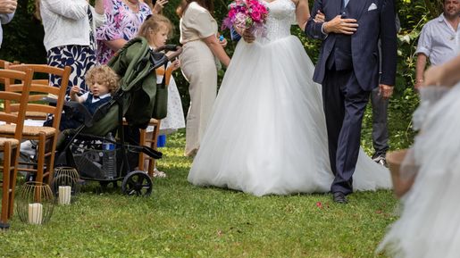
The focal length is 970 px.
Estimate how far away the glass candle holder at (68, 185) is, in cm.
768.0
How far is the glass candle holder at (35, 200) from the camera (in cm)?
646.5
